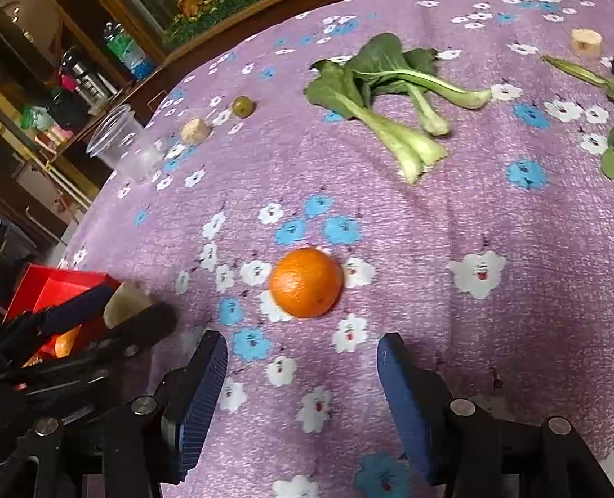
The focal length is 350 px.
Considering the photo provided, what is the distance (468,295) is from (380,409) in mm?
60

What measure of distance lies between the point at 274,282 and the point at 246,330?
0.043 metres

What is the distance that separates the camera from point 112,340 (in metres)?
0.135

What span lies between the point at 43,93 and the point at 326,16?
2055mm

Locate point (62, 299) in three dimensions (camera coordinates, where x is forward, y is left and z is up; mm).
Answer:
(314, 274, -56)

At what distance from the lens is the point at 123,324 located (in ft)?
0.487

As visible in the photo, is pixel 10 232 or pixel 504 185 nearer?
pixel 504 185

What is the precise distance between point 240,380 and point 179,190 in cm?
22.0

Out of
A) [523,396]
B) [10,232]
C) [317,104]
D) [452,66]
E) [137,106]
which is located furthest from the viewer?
[10,232]

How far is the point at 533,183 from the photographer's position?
14.4 cm

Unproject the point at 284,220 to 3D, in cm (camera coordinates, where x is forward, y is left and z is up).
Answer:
(21.9, 1.4, 1.8)

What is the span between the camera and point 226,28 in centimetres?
107.0

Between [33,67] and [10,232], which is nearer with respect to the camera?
[33,67]

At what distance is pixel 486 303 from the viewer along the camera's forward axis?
12.8 cm

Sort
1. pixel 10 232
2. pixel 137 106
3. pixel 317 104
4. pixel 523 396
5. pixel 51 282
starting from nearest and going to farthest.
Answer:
pixel 523 396, pixel 317 104, pixel 51 282, pixel 137 106, pixel 10 232

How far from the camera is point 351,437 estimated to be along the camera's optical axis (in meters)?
0.124

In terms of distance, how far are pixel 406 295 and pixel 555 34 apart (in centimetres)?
27.6

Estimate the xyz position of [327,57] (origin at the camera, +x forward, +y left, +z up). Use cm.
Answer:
(34.6, -2.4, 21.6)

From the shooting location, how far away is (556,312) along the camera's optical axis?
11.1 cm

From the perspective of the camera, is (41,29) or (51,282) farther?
(41,29)

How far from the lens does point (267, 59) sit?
43.3 centimetres

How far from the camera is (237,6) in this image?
3.385ft

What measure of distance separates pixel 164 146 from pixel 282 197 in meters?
0.279
